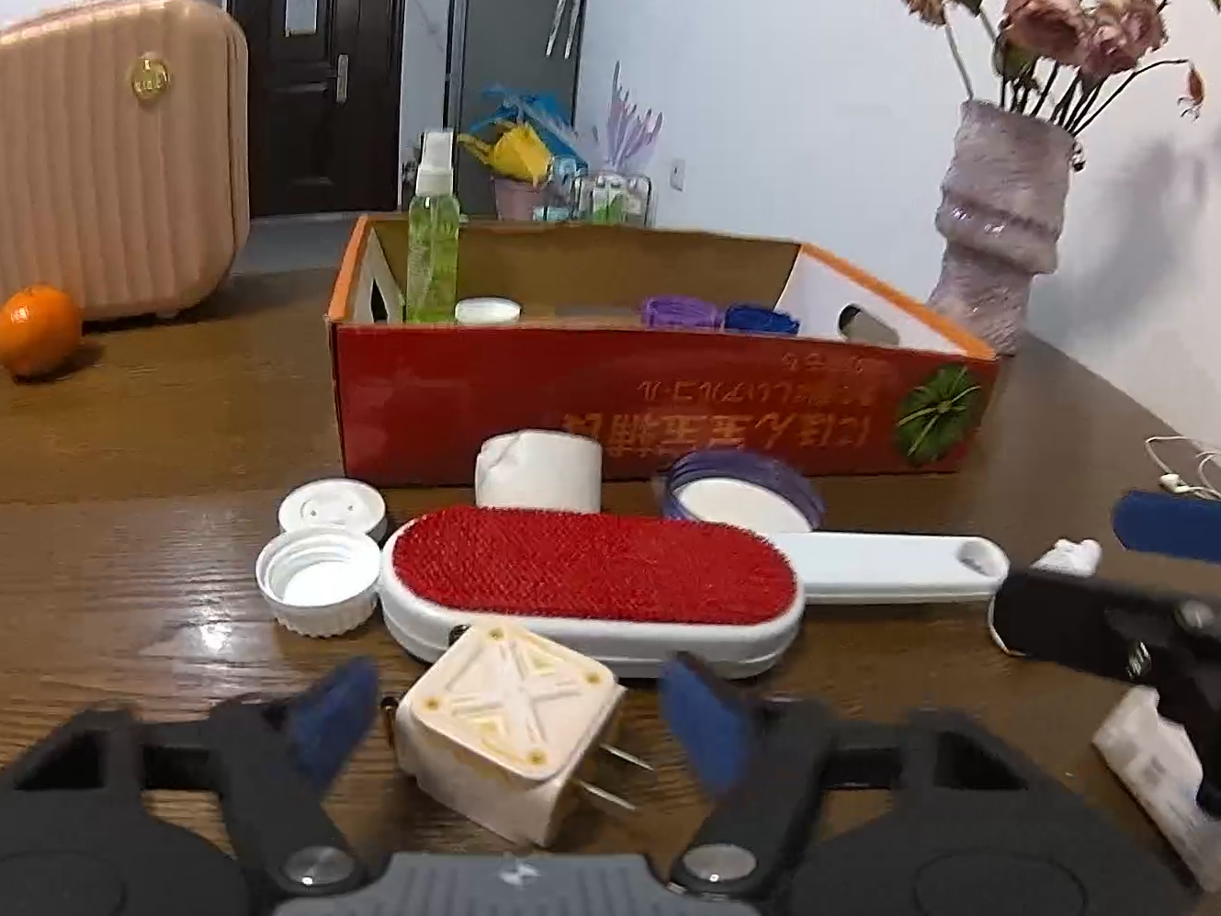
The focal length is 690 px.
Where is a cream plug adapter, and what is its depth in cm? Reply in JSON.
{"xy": [513, 730], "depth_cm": 14.5}
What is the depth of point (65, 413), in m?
0.321
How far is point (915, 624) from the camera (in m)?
0.228
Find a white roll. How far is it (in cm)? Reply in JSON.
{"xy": [540, 469], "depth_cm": 22.6}
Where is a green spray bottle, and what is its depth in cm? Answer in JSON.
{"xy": [433, 249], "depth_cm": 40.6}
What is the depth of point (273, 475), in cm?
28.3
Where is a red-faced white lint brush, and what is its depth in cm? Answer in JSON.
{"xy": [590, 586], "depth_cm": 19.4}
